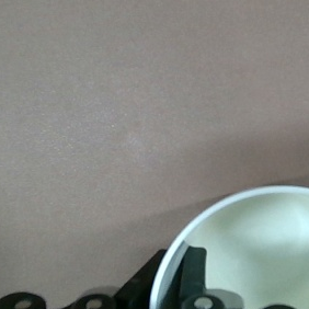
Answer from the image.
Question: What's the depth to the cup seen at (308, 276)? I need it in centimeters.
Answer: The range from the camera to the cup seen at (308, 276) is 19.3 centimeters.

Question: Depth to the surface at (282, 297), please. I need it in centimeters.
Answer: In this image, the depth of the surface at (282, 297) is roughly 19.9 centimeters.

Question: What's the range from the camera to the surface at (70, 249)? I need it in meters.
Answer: Measured from the camera, the surface at (70, 249) is 0.214 meters away.

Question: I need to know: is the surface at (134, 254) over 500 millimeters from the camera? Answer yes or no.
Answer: No

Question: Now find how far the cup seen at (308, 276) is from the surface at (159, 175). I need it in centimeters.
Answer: The distance from the surface at (159, 175) to the cup seen at (308, 276) is 8.4 centimeters.

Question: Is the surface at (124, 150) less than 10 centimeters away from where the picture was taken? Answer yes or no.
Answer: No

